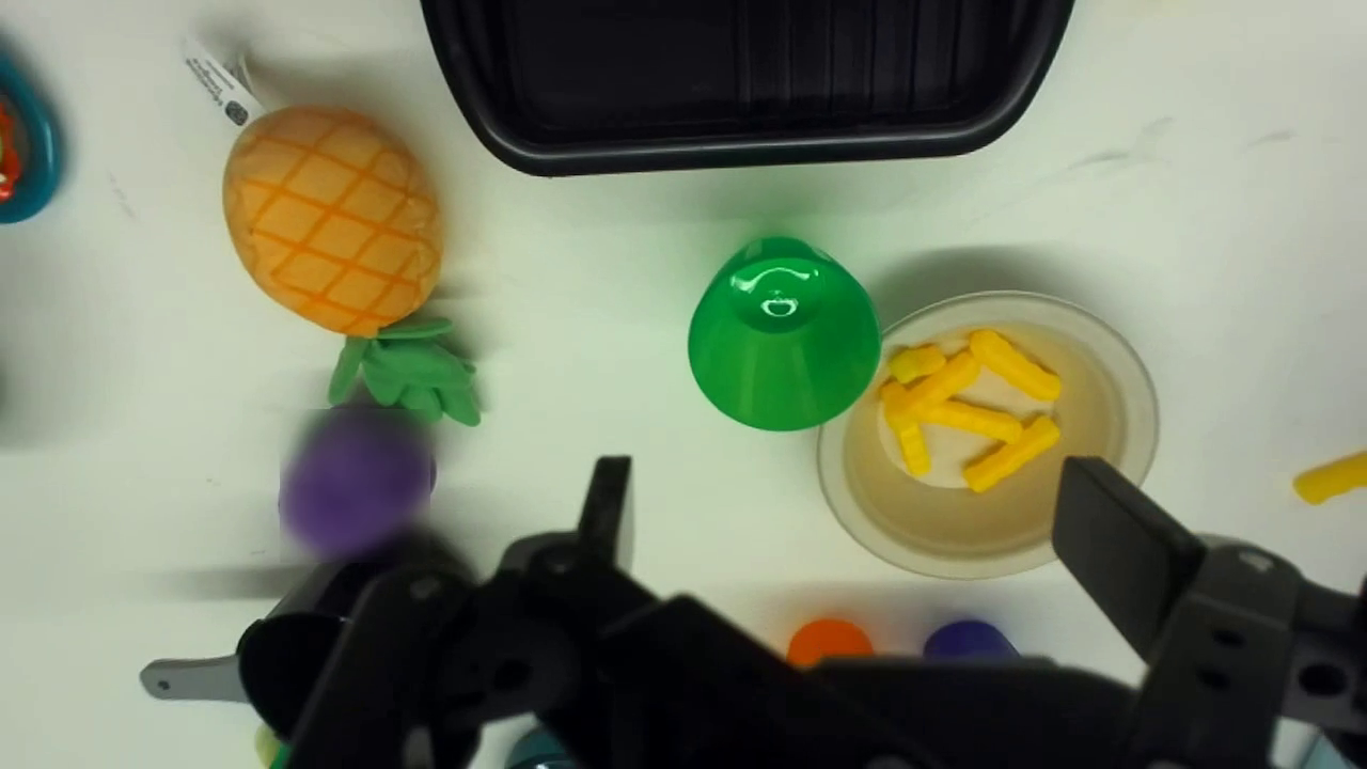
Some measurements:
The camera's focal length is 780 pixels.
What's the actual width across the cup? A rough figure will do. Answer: Approximately 8 cm
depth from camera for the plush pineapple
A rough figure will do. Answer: Approximately 32 cm
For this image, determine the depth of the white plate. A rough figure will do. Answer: Approximately 42 cm
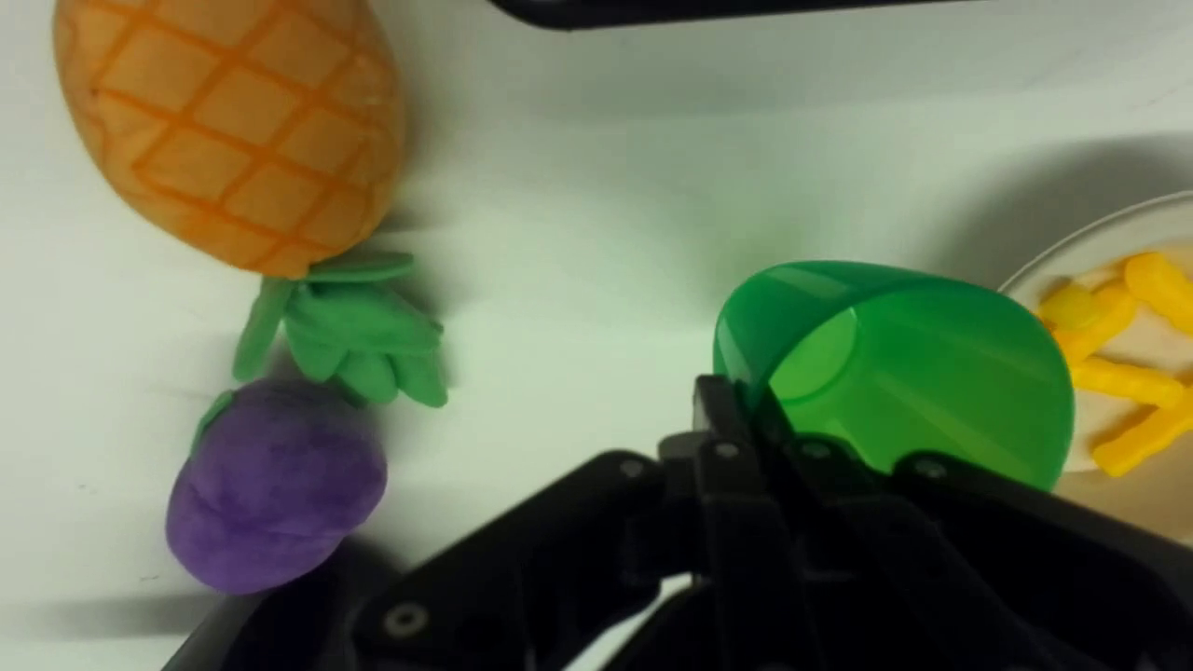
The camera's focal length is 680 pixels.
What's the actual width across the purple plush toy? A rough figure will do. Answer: Approximately 8 cm
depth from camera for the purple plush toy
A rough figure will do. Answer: Approximately 23 cm
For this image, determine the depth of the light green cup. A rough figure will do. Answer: Approximately 19 cm
